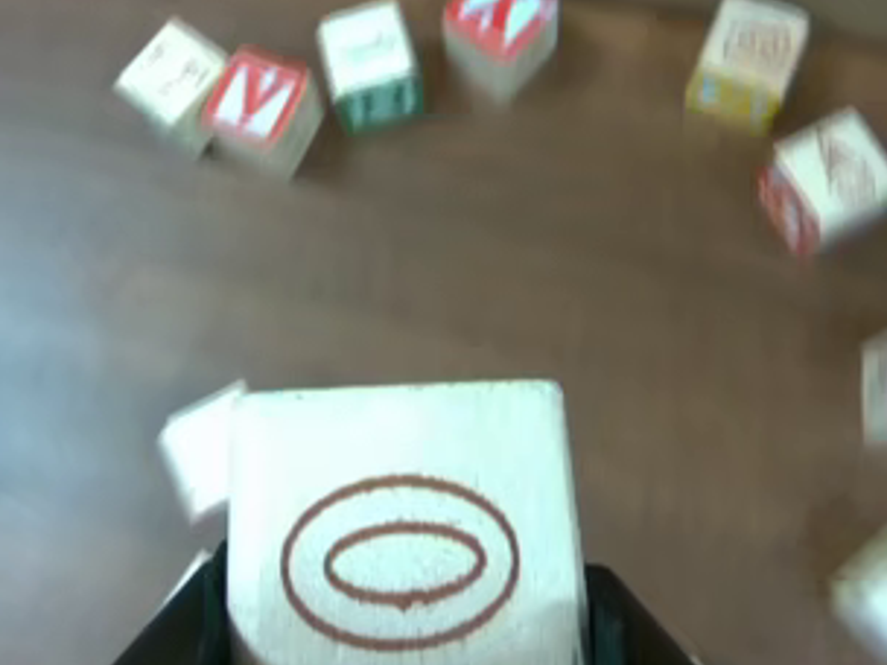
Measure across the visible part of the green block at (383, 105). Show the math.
Actual size: about 2.9 cm
Opposite edges: (343, 116), (422, 95)
Size in pixels = sqrt((422 - 343)^2 + (116 - 95)^2) = 82 px
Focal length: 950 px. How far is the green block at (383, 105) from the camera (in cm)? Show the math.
Distance from the camera = focal length * actual size / size in pixels = 950 * 2.9 / 82 = 33.6 cm
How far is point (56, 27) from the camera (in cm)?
38.2
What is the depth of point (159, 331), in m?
0.34
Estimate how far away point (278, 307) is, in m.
0.34
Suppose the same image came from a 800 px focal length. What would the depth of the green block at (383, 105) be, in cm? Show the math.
Distance from the camera = focal length * actual size / size in pixels = 800 * 2.9 / 82 = 28.3 cm
